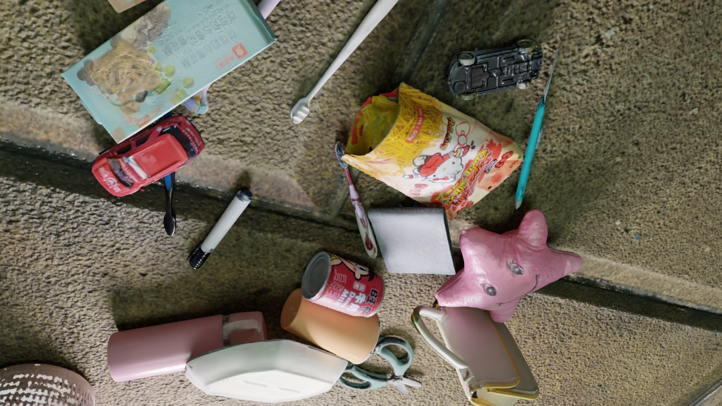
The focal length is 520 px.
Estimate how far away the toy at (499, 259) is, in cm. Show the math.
Opposite edges: (437, 303), (546, 224)
Physical span across the line of sight: about 18.4 cm
Apparent span = sqrt((546 - 437)^2 + (303 - 224)^2) = 135 px
Depth = focal length * physical span / apparent span = 520 * 18.4 / 135 = 70.9 cm
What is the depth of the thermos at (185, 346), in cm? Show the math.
Opposite edges: (107, 358), (265, 332)
Physical span across the line of sight: about 21.3 cm
Apparent span = sqrt((265 - 107)^2 + (358 - 332)^2) = 160 px
Depth = focal length * physical span / apparent span = 520 * 21.3 / 160 = 69.2 cm
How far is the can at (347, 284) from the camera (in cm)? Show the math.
Opposite edges: (304, 272), (381, 300)
Physical span across the line of sight: about 10.8 cm
Apparent span = sqrt((381 - 304)^2 + (300 - 272)^2) = 82 px
Depth = focal length * physical span / apparent span = 520 * 10.8 / 82 = 68.5 cm
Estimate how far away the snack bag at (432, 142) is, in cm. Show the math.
Opposite edges: (362, 103), (503, 180)
Physical span across the line of sight: about 18.4 cm
Apparent span = sqrt((503 - 362)^2 + (180 - 103)^2) = 161 px
Depth = focal length * physical span / apparent span = 520 * 18.4 / 161 = 59.4 cm
